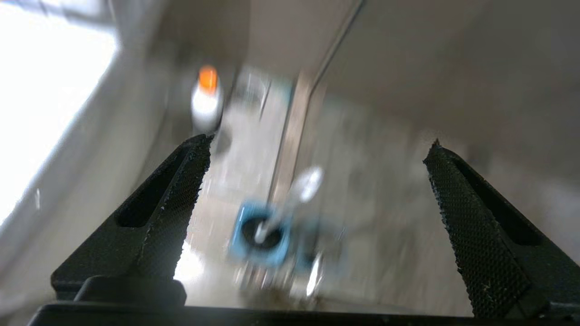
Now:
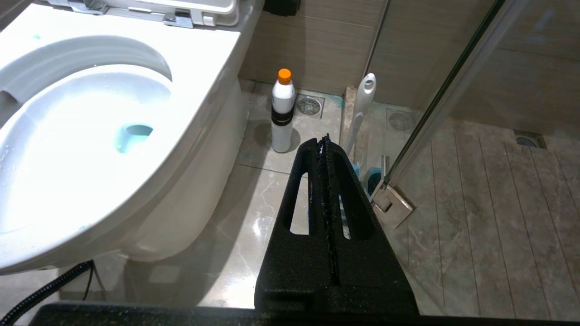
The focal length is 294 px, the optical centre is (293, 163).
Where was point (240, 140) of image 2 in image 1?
[152, 134]
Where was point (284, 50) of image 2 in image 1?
[221, 15]
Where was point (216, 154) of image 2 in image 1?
[108, 170]
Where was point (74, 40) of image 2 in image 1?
out of view
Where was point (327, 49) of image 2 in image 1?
[280, 27]
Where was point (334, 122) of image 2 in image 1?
[278, 117]
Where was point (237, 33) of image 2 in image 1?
[115, 35]
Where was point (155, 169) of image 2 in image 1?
out of view
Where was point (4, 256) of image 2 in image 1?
out of view
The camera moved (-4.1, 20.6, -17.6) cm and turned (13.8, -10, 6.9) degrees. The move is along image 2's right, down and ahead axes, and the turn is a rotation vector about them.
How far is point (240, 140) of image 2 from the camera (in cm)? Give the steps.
Match in image 1: (152, 134)
Lens distortion: small
Without the rotation = (152, 134) rotated by (-13.8, 10, -6.9) degrees = (212, 218)
Shift in y = 218 - 140 = 78 px
Pixels from centre = 218 - 163 = 55 px
Depth = (focal length * move down - pixels from centre * move ahead) / shift = (294 * 20.6 - 55 * (-17.6)) / 78 = (6056.4 - (-968)) / 78 = 7024.4 / 78 = 90.1 cm
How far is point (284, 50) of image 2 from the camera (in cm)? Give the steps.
Match in image 1: (221, 15)
Lens distortion: small
Without the rotation = (221, 15) rotated by (-13.8, 10, -6.9) degrees = (266, 104)
Shift in y = 104 - 50 = 54 px
Pixels from centre = 104 - 163 = -59 px
Depth = (focal length * move down - pixels from centre * move ahead) / shift = (294 * 20.6 - (-59) * (-17.6)) / 54 = (6056.4 - 1038.4) / 54 = 5018 / 54 = 92.9 cm
